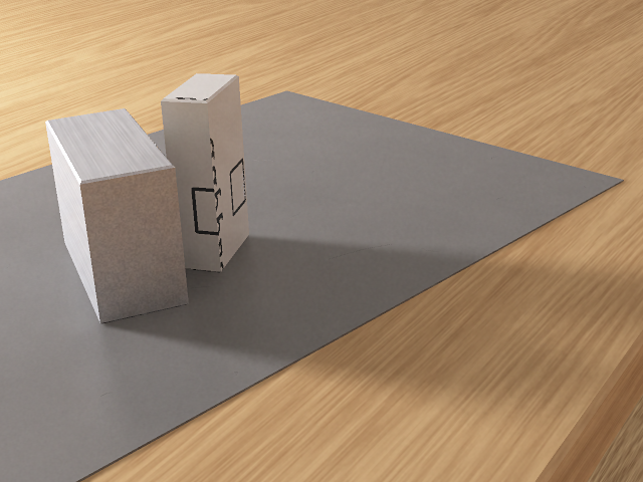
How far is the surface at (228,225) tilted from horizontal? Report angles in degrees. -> 90
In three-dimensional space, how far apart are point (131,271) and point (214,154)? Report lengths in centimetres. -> 5
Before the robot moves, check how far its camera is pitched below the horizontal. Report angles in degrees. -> 26
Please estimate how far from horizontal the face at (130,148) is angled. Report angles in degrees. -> 0
